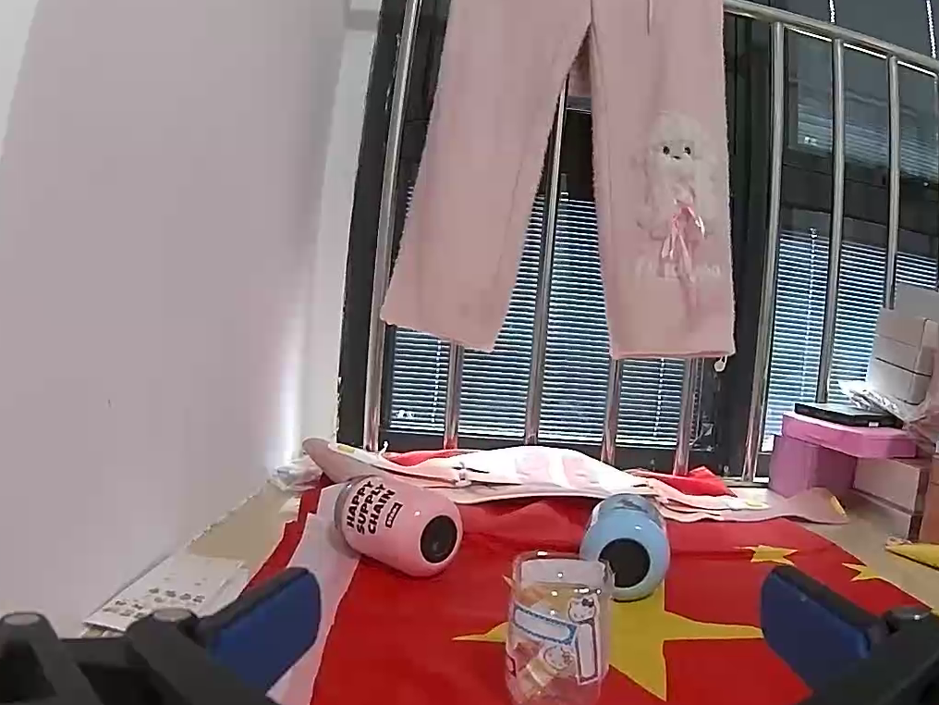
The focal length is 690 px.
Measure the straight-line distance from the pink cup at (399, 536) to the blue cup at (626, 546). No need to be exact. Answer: Approximately 20 centimeters
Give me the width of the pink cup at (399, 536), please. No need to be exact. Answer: Approximately 8 centimeters
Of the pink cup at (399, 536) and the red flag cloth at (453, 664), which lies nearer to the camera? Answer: The red flag cloth
